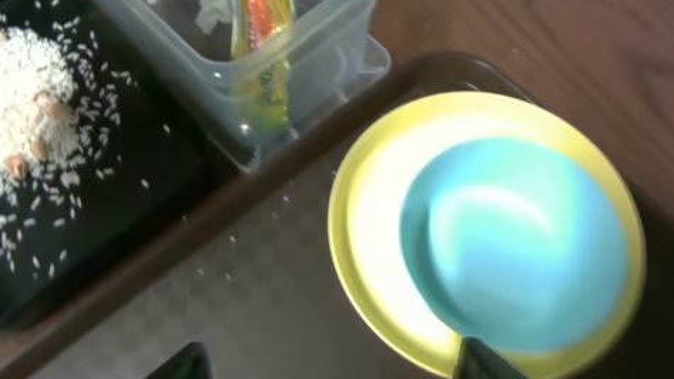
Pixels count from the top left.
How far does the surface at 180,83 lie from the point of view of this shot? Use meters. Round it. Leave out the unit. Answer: 0.30
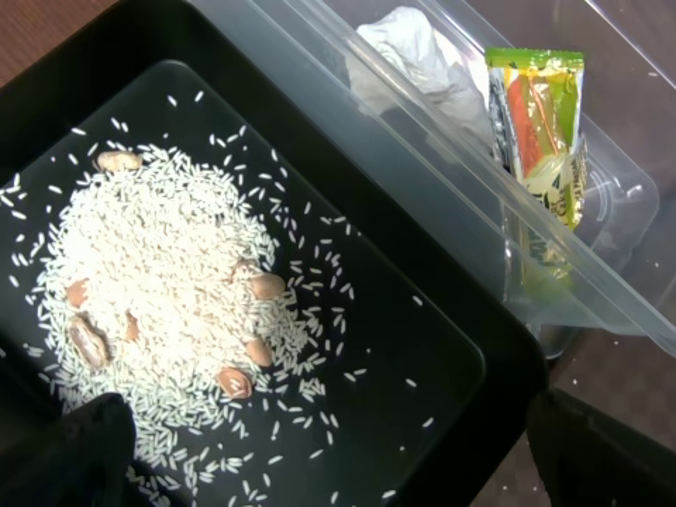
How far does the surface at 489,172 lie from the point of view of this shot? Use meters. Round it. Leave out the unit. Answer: 0.16
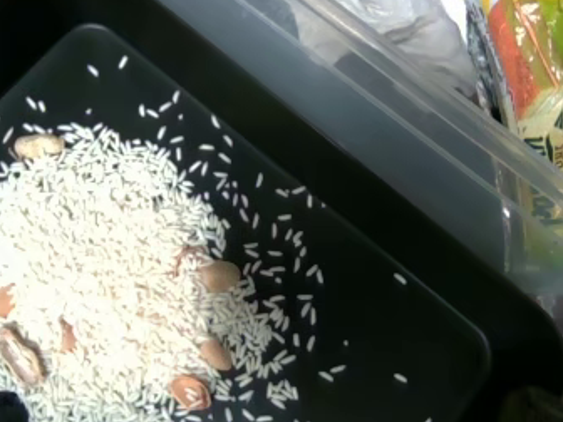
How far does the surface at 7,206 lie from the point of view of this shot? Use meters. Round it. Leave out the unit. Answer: 0.23
